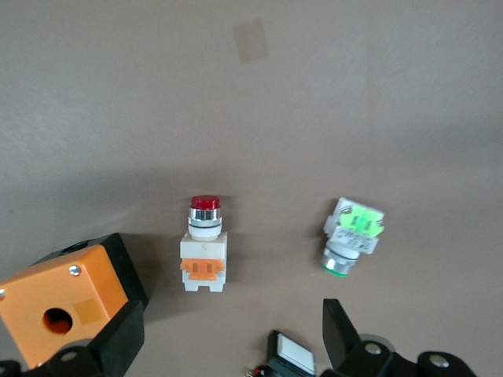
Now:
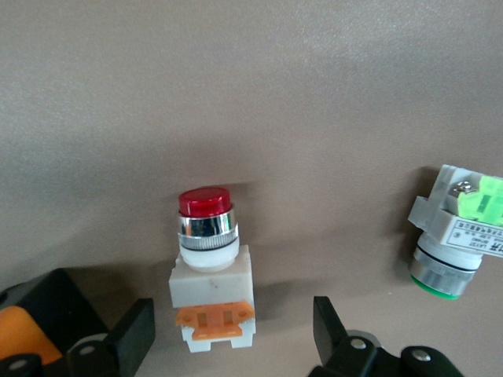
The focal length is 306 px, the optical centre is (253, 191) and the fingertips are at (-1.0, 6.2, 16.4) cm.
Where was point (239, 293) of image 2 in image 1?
[217, 254]
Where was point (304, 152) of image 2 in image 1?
[264, 182]
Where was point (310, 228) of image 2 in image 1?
[264, 227]
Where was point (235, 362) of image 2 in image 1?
[210, 306]
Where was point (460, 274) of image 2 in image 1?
[347, 262]
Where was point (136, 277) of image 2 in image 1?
[160, 244]
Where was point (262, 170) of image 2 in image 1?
[239, 189]
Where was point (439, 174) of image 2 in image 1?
[338, 203]
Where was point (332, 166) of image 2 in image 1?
[279, 192]
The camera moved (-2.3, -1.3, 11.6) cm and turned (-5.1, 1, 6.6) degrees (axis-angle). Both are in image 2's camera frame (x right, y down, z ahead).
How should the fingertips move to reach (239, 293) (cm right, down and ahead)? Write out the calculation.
Same point in image 1: (217, 254)
Lens distortion: small
With the camera's turn undone = (217, 254) rotated by (5.1, -1, -6.6) degrees = (218, 230)
Shift in y = 230 - 293 = -63 px
Pixels from centre = 230 - 191 = 39 px
Depth = (focal length * move down - pixels from centre * move ahead) / shift = (306 * (-1.3) - 39 * 11.6) / (-63) = (-397.8 - 452.4) / (-63) = -850.2 / (-63) = 13.5 cm
Right of the camera = (x - centre x) * depth / focal length = (239 - 253) * 13.5 / 306 = -0.6 cm
Down from the camera = (y - centre y) * depth / focal length = (293 - 191) * 13.5 / 306 = 4.5 cm
From the fingertips = (right, down, depth) - fingertips = (-0.6, 4.5, 13.5) - (-1.0, 6.2, 16.4) = (0.4, -1.7, -2.9) cm
Between the fingers? no
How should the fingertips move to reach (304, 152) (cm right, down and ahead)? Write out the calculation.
Same point in image 1: (264, 182)
Lens distortion: small
With the camera's turn undone = (264, 182) rotated by (5.1, -1, -6.6) degrees = (256, 154)
Shift in x = 256 - 304 = -48 px
Pixels from centre = 256 - 253 = 3 px
Depth = (focal length * move right - pixels from centre * move ahead) / shift = (306 * (-2.3) - 3 * 11.6) / (-48) = (-703.8 - 34.8) / (-48) = -738.6 / (-48) = 15.4 cm
Right of the camera = (x - centre x) * depth / focal length = (304 - 253) * 15.4 / 306 = 2.6 cm
Down from the camera = (y - centre y) * depth / focal length = (152 - 191) * 15.4 / 306 = -2.0 cm
From the fingertips = (right, down, depth) - fingertips = (2.6, -2.0, 15.4) - (-1.0, 6.2, 16.4) = (3.6, -8.2, -1.0) cm
Between the fingers? no
